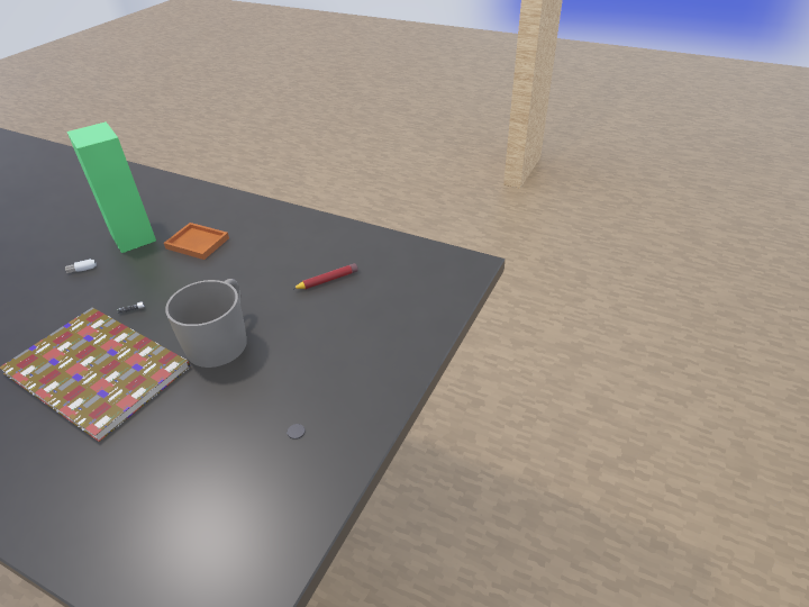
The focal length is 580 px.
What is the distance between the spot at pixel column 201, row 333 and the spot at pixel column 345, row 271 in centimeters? about 27.1 cm
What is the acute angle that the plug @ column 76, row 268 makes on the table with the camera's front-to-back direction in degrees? about 69 degrees
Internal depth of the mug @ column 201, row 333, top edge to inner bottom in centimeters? about 8.2 cm
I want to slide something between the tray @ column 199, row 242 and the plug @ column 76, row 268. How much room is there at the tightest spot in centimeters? about 11.5 cm
